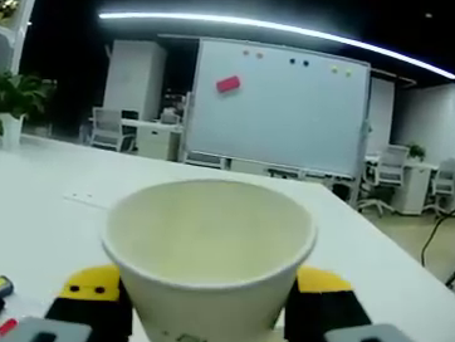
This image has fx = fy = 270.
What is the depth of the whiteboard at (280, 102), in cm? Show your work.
True size ≈ 57.7 cm
Opposite edges: (271, 163), (290, 48)
Size in pixels = sqrt((290 - 271)^2 + (163 - 48)^2) = 117 px
Depth = focal length * true size / size in pixels = 270 * 57.7 / 117 = 133.2 cm
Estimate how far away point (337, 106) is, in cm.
119.6
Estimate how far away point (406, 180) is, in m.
3.065
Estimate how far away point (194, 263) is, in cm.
10.9
